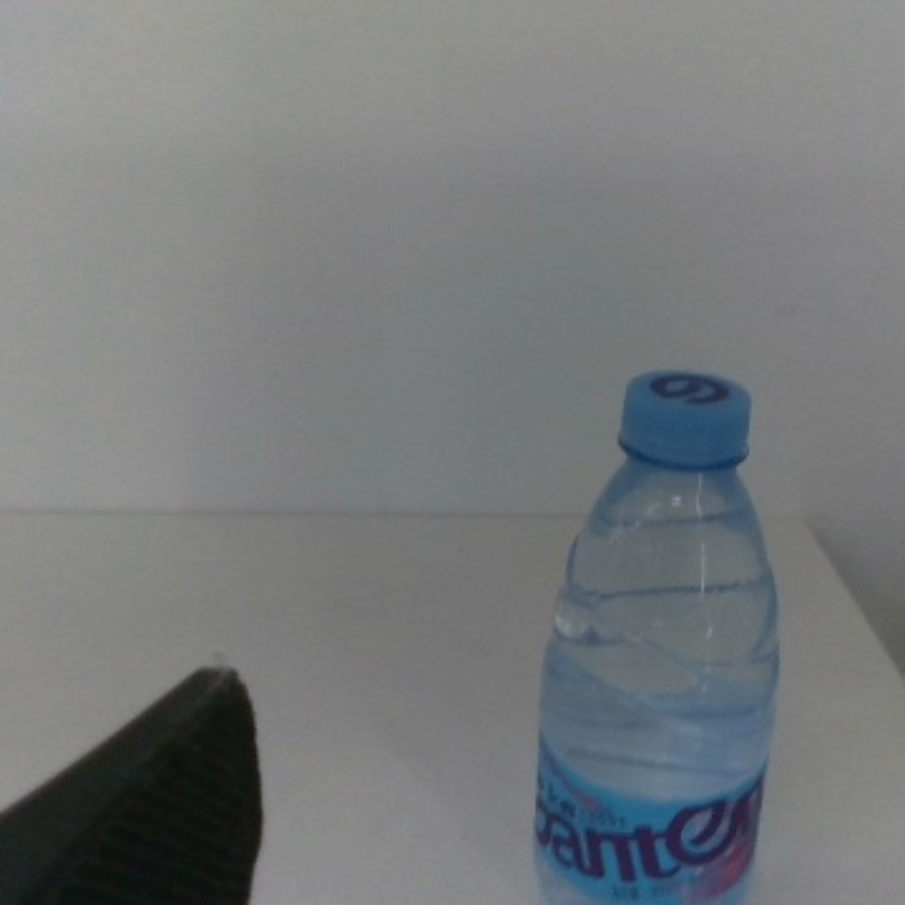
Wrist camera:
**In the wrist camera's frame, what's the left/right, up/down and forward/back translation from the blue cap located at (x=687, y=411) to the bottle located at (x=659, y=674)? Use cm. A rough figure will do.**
0 cm left / 7 cm down / 2 cm forward.

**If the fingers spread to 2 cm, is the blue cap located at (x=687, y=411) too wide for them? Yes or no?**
Yes.

